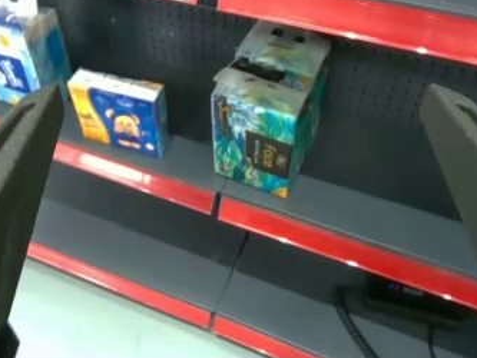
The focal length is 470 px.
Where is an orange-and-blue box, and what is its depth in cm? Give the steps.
Position in the image: (119, 112)
Edges: (72, 103), (166, 121)
Span in the image = sqrt((166 - 72)**2 + (121 - 103)**2) = 96 px
Actual span ~ 15.8 cm
Depth = focal length * actual span / span in the image = 470 * 15.8 / 96 = 77.4 cm
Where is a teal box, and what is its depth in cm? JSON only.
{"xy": [270, 112], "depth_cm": 64.4}
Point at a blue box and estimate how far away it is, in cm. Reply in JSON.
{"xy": [15, 55], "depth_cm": 78.5}
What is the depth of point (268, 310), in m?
0.96
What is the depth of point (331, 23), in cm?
47.7
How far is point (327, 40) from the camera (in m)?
0.74
